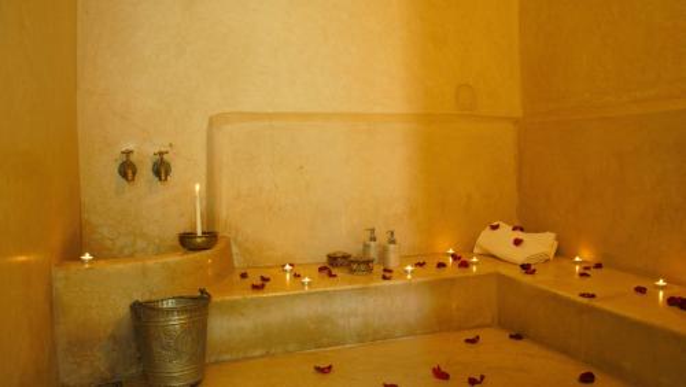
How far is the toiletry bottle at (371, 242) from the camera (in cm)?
349.0
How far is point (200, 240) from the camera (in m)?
2.951
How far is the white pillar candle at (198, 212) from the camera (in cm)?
293.7
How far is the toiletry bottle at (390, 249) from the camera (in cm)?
341.2
